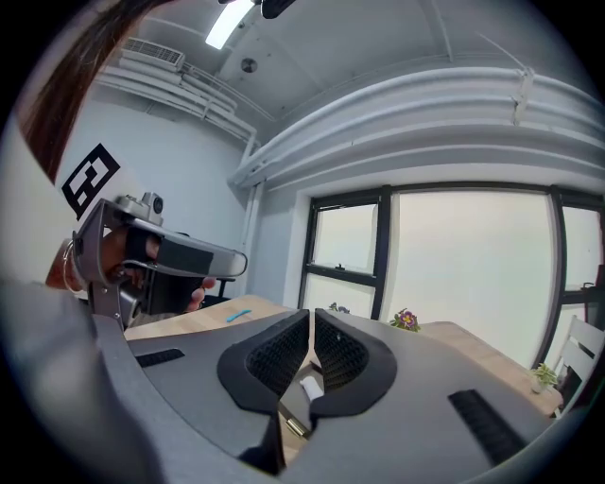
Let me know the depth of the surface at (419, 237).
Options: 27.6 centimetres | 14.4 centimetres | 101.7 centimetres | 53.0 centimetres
101.7 centimetres

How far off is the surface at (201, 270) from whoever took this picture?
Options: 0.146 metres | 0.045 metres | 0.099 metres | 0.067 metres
0.099 metres

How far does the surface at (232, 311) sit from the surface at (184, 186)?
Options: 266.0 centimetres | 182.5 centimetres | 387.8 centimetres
182.5 centimetres

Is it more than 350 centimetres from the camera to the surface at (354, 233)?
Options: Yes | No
No

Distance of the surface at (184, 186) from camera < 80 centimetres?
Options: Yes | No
No

